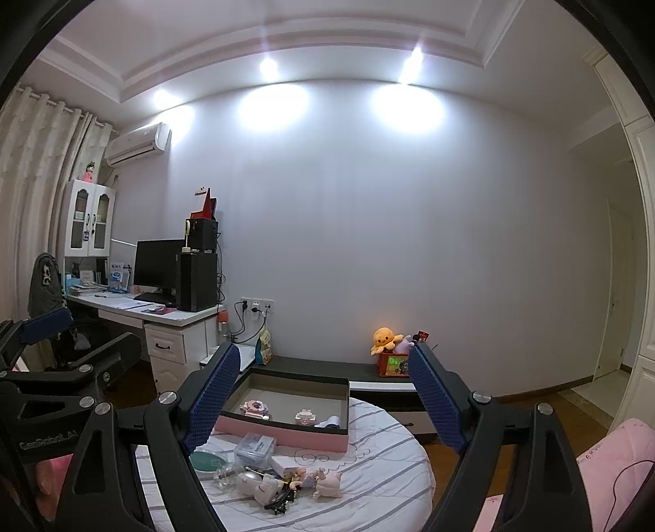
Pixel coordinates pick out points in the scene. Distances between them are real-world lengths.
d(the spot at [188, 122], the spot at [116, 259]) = 1.45 meters
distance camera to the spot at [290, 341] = 1.67 meters
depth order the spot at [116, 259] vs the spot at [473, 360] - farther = the spot at [116, 259]
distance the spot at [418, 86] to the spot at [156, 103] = 2.41 meters
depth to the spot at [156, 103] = 1.59 meters
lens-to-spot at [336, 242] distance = 1.61 meters
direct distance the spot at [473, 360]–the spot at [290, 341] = 1.34 meters
